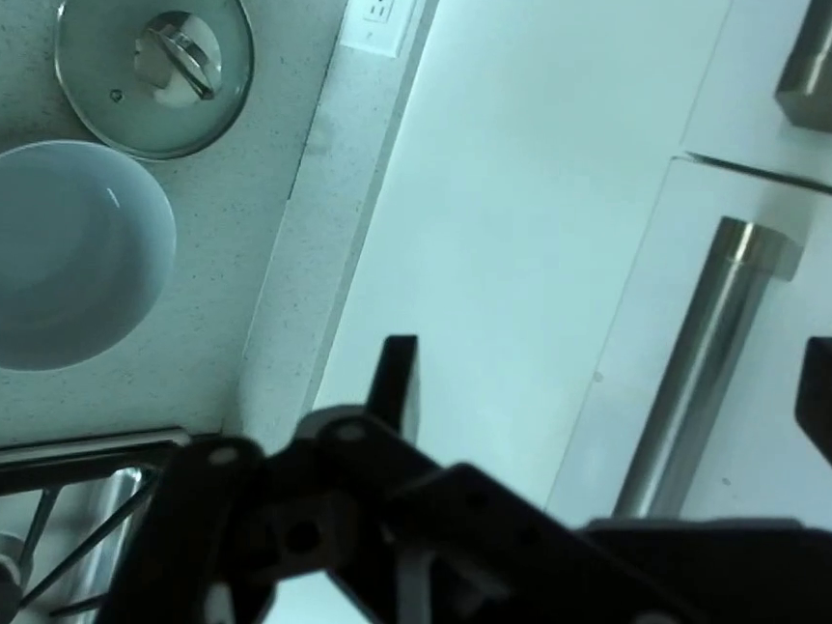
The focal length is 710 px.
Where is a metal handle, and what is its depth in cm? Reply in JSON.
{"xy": [824, 81], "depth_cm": 16.8}
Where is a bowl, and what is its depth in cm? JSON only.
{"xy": [39, 234], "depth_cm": 54.5}
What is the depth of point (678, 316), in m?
0.23
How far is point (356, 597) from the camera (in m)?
0.11
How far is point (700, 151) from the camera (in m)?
0.21
